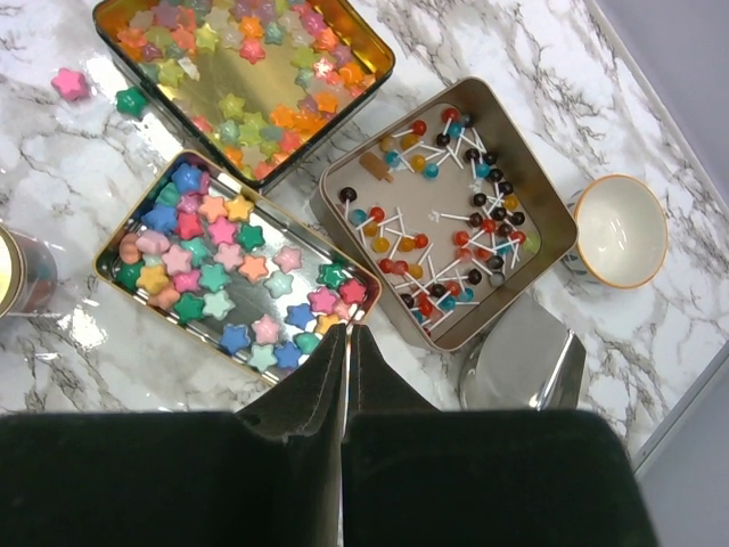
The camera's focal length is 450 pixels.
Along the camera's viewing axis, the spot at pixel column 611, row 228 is 47.2 cm out.
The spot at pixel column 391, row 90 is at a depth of 43.2 cm.
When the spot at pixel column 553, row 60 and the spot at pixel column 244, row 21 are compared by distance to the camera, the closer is the spot at pixel column 244, row 21.
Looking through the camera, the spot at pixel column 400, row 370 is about 41.8 cm away.
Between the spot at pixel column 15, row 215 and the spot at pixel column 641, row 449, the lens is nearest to the spot at pixel column 15, row 215.
